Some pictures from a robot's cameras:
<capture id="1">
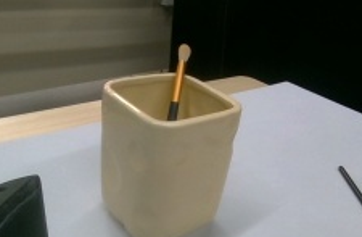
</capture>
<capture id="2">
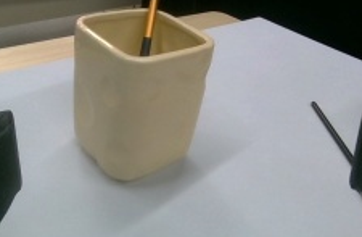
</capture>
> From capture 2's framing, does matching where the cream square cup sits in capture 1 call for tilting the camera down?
no
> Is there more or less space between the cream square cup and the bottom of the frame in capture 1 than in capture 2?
less
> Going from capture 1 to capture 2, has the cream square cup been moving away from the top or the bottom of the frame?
the bottom
